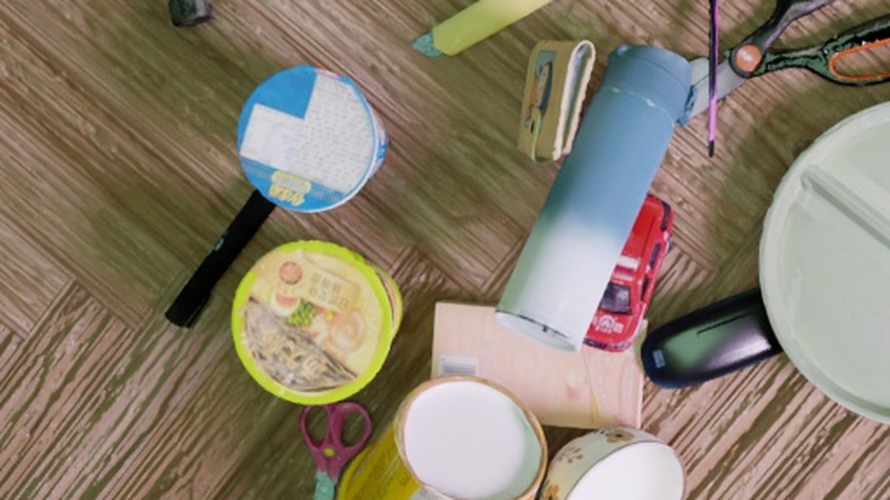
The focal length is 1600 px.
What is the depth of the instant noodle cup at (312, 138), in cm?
113.6
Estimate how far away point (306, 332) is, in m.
1.09
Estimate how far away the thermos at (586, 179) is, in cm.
109.9
